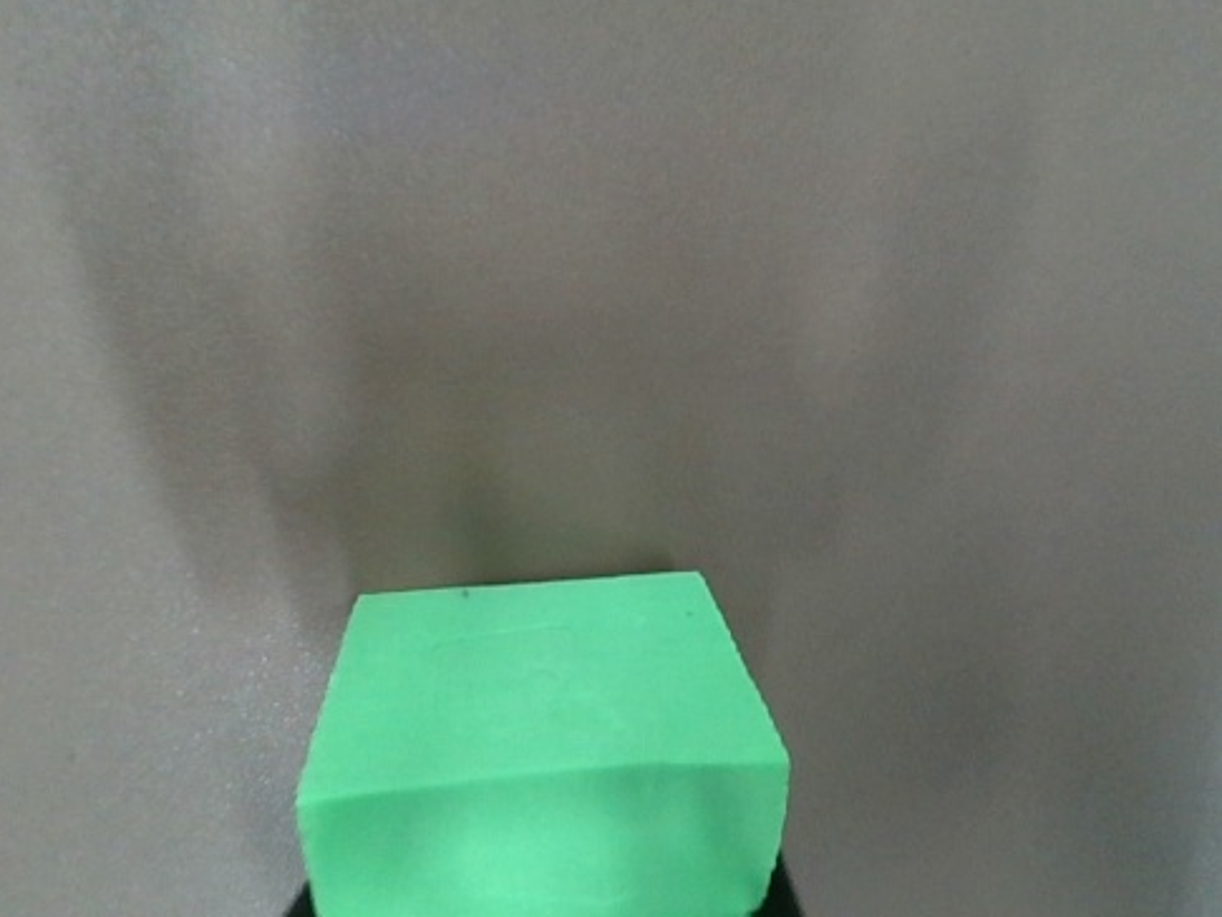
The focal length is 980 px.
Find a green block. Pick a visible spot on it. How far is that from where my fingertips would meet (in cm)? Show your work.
Where the fingertips would meet: at (551, 890), depth ≈ 16.4 cm
Green block: at (545, 789), depth ≈ 12.0 cm
Forward = object depth - fingertip depth = 12.0 - 16.4 = -4.4 cm
Right of the fingertips ≈ 0.2 cm
Down from the fingertips ≈ -2.9 cm
Distance = √(forward² + right² + down²) = √((-4.4)² + 0.2² + (-2.9)²) = 5.3 cm
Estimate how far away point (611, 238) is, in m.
0.15
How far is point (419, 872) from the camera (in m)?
0.12
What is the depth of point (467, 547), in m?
0.17
